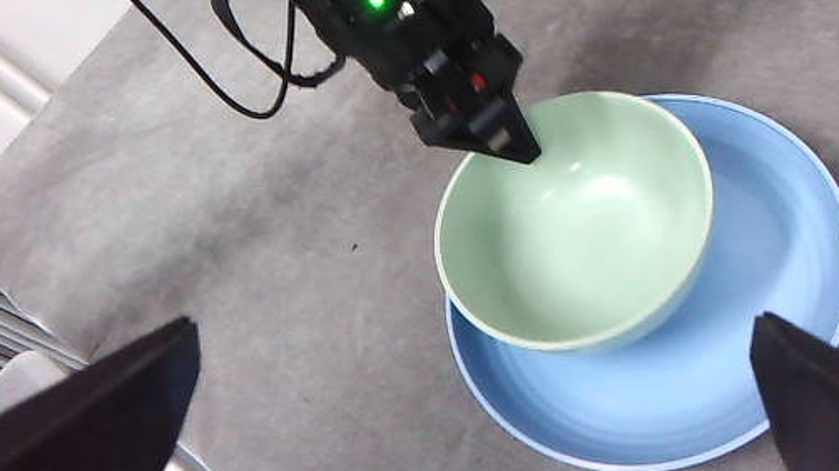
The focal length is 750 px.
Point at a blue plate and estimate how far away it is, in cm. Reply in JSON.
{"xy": [659, 403], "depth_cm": 34.4}
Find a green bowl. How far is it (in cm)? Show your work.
Pixel: (570, 251)
Endpoints: (437, 221), (711, 221)
Apparent size = 711 − 437 = 274 px
True size ≈ 13.0 cm
Depth = focal length × true size ÷ apparent size = 750 × 13.0 ÷ 274 = 35.6 cm
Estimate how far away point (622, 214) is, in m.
0.392
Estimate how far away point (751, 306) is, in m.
0.352
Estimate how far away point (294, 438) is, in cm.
42.1
